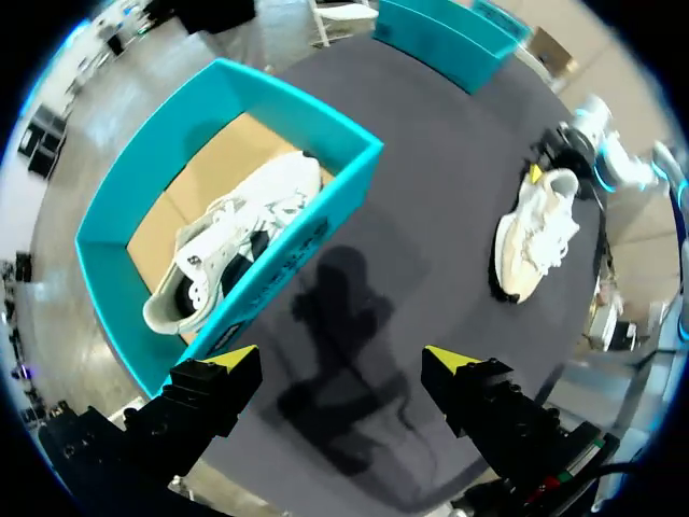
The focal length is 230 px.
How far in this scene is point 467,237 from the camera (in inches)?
12.97

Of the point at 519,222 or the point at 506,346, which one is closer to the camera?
the point at 519,222

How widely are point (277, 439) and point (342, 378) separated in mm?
171

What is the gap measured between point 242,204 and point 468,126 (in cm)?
44.4

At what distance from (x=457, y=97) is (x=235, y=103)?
0.457 m

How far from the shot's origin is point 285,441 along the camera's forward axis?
11.38 inches

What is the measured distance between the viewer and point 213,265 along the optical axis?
0.657 feet

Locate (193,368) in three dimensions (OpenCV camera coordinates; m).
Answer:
(-0.057, 0.040, 0.067)

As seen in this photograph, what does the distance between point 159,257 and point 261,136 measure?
0.272m

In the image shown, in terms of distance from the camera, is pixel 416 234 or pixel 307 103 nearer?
pixel 307 103

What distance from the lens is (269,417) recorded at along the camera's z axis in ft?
0.959

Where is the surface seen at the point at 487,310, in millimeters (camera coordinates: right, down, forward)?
(243, 78, 321)

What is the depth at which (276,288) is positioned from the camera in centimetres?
27.7

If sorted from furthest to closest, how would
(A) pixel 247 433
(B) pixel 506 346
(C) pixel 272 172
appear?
(B) pixel 506 346
(A) pixel 247 433
(C) pixel 272 172

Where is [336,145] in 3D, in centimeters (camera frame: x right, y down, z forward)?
(-0.7, -13.5, 23.6)

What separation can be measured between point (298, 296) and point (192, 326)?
151 millimetres

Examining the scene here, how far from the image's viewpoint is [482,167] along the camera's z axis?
1.127 ft

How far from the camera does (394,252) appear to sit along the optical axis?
1.056ft

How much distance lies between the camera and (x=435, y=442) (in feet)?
0.977

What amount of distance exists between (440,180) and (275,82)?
0.290 meters

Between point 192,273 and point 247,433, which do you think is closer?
point 192,273

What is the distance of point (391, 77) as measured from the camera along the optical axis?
0.354 m

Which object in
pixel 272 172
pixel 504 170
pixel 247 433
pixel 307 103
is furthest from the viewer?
pixel 504 170
